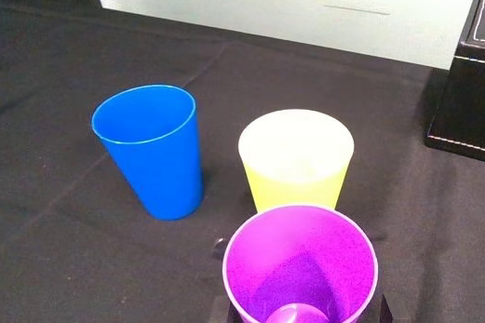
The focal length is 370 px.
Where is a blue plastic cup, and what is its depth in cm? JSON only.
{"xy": [153, 150], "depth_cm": 21.7}
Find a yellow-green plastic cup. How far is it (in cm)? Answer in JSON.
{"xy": [297, 167], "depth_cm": 24.6}
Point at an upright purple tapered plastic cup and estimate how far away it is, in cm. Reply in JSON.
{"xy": [299, 284], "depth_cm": 20.8}
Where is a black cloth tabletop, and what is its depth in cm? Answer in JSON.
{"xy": [66, 265], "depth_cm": 24.8}
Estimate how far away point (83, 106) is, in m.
0.38
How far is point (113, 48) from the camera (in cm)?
47.5
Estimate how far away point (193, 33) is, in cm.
50.2
